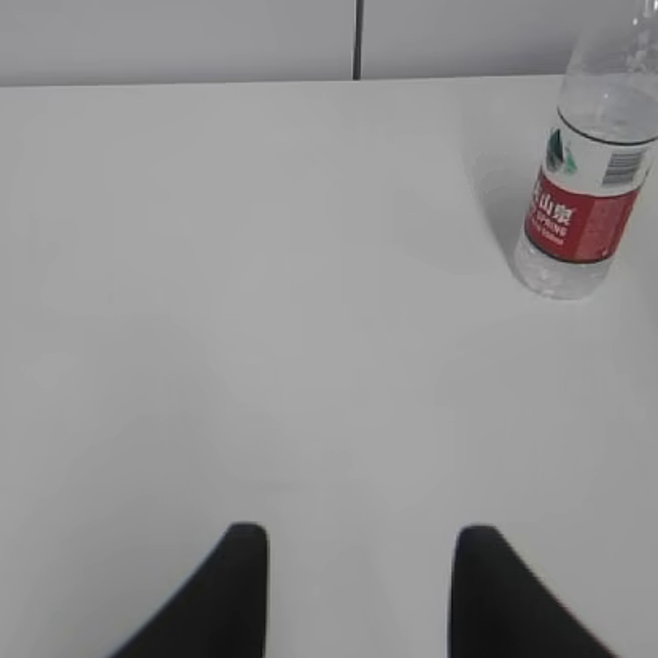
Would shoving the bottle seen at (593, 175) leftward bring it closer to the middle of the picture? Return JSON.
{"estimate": "yes"}
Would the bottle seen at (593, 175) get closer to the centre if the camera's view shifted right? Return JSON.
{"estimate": "yes"}
